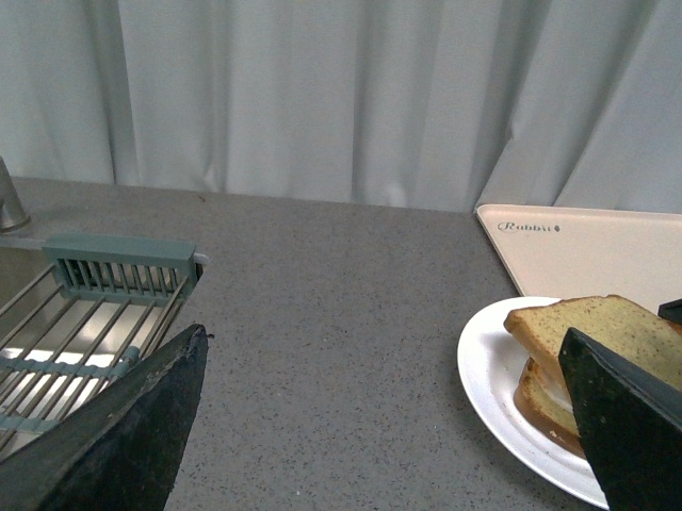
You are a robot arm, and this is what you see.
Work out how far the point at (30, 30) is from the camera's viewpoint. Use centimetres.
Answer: 57.8 cm
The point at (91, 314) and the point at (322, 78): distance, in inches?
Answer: 16.8 in
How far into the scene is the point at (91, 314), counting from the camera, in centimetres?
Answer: 49.4 cm
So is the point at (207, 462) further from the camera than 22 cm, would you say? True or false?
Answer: True
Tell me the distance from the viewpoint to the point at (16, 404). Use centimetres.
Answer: 38.7 cm
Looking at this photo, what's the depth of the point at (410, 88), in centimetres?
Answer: 59.4 cm
